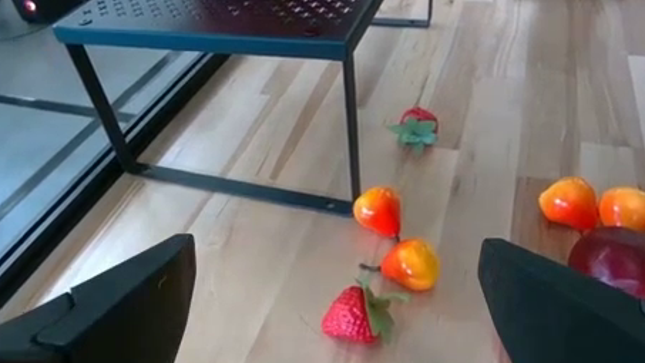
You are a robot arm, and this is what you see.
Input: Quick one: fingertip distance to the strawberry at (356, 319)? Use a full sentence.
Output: The Euclidean distance from the gripper fingertips to the strawberry at (356, 319) is 6.1in.
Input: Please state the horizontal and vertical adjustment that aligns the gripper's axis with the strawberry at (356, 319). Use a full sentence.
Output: In the end effector's frame, pointing the fingers straight at the strawberry at (356, 319) calls for a shift of 0.8in to the right and 3.9in down.
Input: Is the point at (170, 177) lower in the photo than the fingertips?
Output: No.
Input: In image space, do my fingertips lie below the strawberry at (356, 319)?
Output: No.
